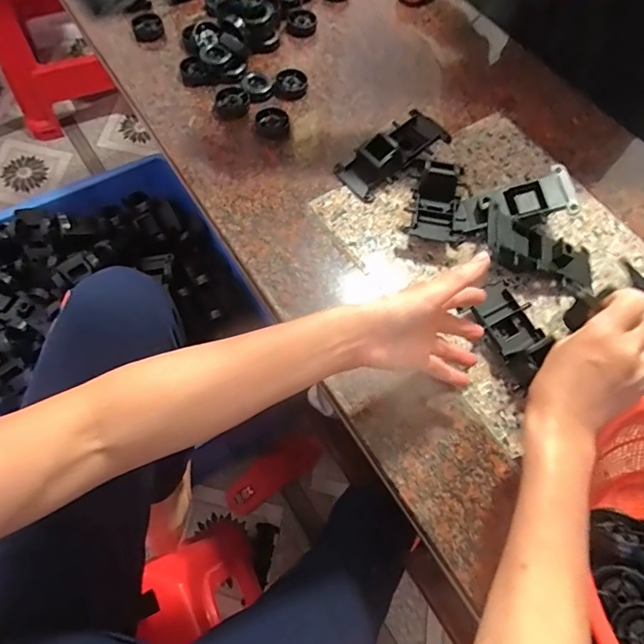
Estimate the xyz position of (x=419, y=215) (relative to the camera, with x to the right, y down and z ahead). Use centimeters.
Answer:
(11.7, -12.8, 57.1)

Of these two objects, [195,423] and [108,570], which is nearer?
[195,423]

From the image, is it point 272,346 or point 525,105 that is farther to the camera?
point 525,105

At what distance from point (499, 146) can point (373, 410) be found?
16.87 inches

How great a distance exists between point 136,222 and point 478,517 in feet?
2.570

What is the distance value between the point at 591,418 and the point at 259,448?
0.796 metres

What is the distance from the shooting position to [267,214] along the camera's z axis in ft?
1.943

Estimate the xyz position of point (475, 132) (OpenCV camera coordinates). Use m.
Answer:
(0.218, -0.270, 0.677)

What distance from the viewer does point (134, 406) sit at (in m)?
0.325

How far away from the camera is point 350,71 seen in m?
0.735

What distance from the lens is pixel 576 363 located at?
356mm

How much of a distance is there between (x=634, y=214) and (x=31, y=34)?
2.352 m

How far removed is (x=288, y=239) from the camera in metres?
0.575

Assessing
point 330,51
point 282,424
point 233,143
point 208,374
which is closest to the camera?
point 208,374

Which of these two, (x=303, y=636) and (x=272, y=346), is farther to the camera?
(x=303, y=636)

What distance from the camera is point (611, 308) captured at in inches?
14.29

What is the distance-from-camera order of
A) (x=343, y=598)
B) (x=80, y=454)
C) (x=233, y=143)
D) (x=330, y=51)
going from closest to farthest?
1. (x=80, y=454)
2. (x=343, y=598)
3. (x=233, y=143)
4. (x=330, y=51)

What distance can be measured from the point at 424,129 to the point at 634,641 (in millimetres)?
588

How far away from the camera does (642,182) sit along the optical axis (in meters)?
0.648

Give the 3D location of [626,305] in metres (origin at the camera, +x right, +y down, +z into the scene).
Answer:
(0.229, -0.012, 0.359)

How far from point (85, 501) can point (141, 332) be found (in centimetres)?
17.1

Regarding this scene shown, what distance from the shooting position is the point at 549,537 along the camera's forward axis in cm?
31.2

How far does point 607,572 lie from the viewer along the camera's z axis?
14.70 inches
